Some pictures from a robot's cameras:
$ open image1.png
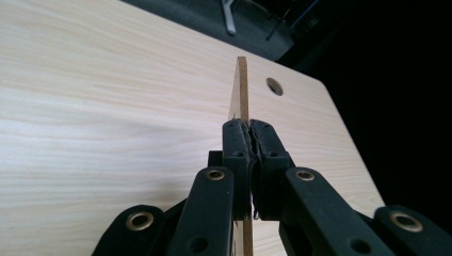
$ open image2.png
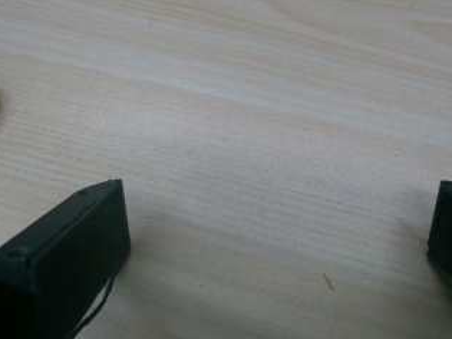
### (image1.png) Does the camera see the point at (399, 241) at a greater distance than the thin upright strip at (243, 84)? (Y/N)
N.

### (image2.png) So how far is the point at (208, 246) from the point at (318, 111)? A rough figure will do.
7cm

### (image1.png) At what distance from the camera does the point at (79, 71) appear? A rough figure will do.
About 26cm from the camera.

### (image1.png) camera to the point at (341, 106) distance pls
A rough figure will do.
Roughly 147cm from the viewpoint.

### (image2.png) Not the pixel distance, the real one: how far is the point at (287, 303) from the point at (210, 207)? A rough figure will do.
That's roughly 4cm.

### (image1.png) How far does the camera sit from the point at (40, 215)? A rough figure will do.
It's 18cm away.

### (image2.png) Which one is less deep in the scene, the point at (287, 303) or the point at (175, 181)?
The nearer one is the point at (287, 303).

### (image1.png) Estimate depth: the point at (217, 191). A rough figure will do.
Maybe 7cm.

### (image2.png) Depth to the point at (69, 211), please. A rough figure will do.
It's 7cm away.

